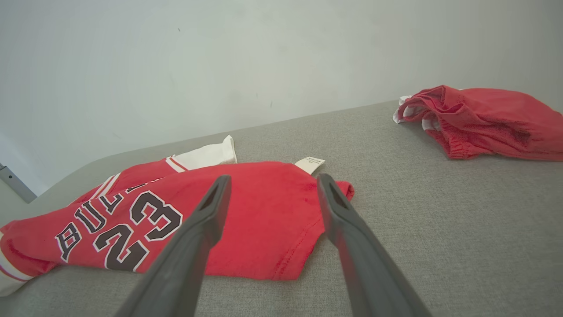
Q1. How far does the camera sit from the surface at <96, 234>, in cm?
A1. 25.5

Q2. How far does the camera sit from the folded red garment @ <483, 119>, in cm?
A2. 21.3

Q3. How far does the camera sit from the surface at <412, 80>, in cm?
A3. 53.8

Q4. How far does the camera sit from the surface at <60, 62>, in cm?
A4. 62.7

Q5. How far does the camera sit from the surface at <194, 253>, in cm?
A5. 6.8

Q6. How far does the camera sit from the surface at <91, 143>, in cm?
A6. 78.6

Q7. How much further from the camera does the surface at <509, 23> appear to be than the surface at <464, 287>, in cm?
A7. 30.0

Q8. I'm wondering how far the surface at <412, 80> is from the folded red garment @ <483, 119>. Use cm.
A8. 39.3

